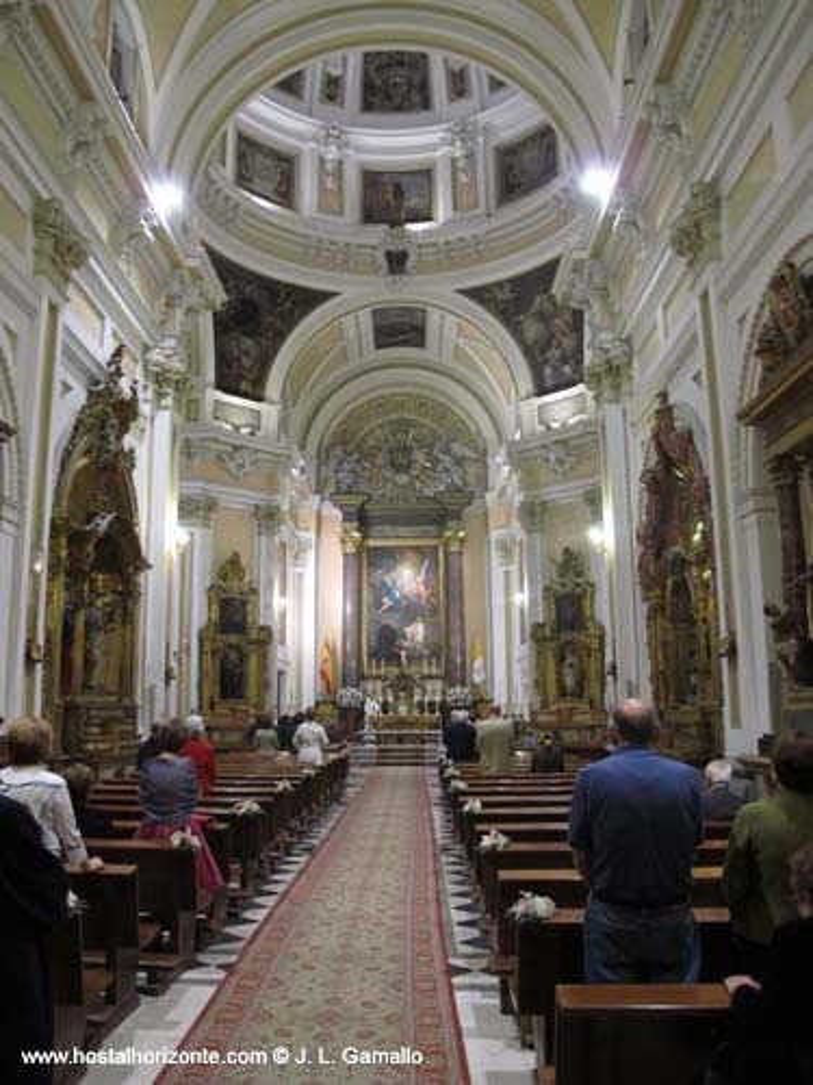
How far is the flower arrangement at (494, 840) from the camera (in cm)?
513.7
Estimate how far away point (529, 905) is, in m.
3.389
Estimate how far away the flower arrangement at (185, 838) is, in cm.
499.6
